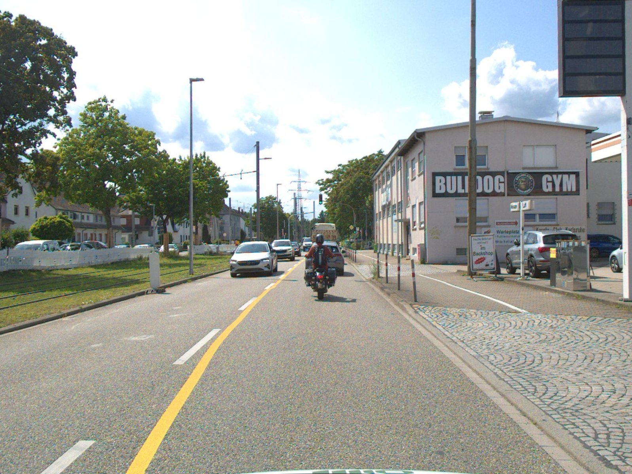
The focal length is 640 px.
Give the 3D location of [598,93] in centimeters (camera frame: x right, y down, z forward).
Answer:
(588, -285, 1312)

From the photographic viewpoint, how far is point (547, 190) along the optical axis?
3720cm

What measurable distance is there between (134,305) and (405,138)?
1356 inches

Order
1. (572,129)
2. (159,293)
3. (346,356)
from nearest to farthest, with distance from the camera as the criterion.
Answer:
1. (346,356)
2. (159,293)
3. (572,129)

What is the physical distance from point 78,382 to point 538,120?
34.8 meters

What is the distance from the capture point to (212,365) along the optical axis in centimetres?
757

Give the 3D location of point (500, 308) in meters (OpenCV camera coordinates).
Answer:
(3.75, 1.39, 12.91)

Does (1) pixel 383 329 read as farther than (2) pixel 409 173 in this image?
No

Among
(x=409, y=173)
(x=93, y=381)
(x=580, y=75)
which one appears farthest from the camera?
(x=409, y=173)

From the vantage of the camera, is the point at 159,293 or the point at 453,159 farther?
the point at 453,159

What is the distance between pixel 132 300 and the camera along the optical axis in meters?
16.9

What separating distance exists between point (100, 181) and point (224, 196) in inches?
1317

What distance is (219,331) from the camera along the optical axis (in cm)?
1026

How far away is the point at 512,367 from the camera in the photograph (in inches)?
291

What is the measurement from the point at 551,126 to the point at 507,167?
11.4 feet

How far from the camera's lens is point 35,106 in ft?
99.5

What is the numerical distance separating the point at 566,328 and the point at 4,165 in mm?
27131

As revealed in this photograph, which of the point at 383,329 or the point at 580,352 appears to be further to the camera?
the point at 383,329

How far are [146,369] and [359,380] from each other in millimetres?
2393

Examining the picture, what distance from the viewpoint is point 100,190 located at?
45953 millimetres

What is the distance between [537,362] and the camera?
25.3 feet

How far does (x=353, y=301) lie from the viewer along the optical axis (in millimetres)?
15724

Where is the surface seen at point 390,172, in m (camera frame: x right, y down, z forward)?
(6.57, -5.38, 55.82)
